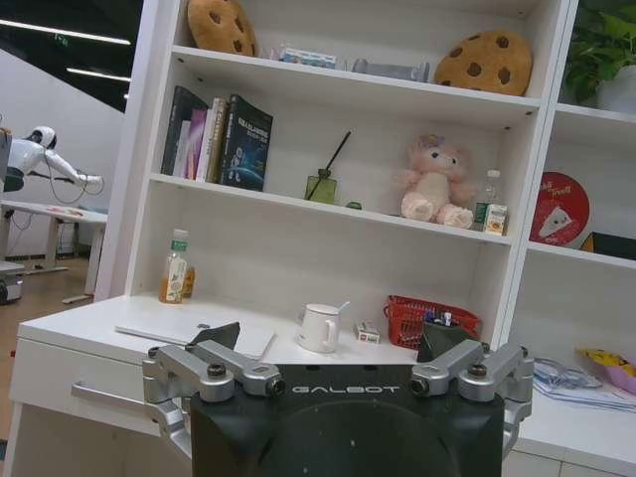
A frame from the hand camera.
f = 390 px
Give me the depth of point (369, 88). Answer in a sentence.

It's roughly 98.9cm from the lens.

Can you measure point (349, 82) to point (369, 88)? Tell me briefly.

roughly 5.4cm

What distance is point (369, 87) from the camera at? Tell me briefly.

Looks like 98.1cm.

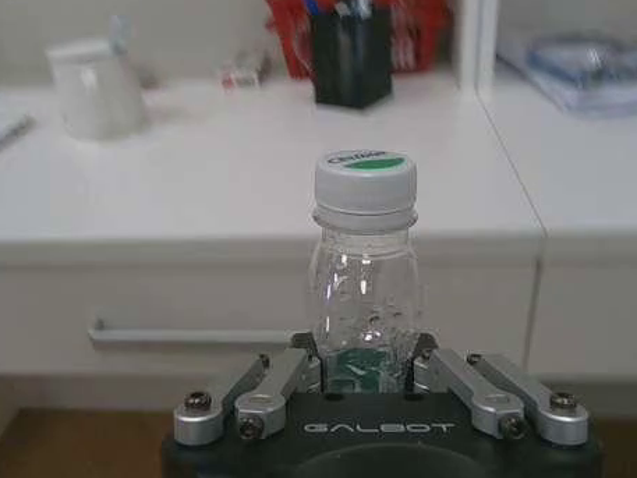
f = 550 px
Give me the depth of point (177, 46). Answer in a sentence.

It's roughly 85.0cm from the lens.

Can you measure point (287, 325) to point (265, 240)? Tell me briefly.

roughly 8.1cm

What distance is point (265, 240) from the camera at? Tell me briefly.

Looks like 41.2cm.

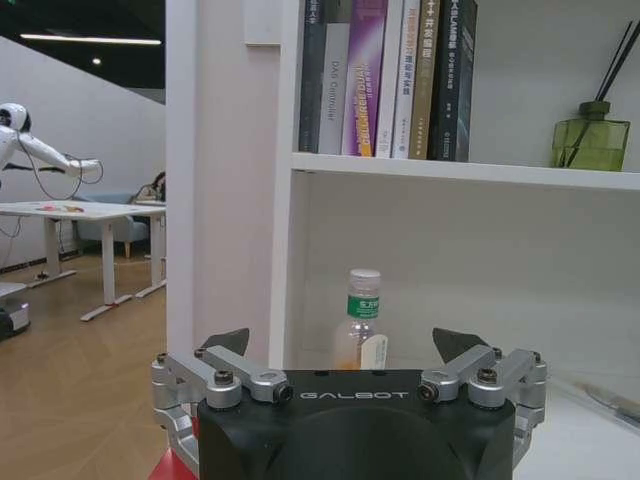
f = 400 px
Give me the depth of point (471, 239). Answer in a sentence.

It's roughly 66.3cm from the lens.

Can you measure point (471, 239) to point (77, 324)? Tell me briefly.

roughly 276.4cm

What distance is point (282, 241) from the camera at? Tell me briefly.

Looks like 44.6cm.

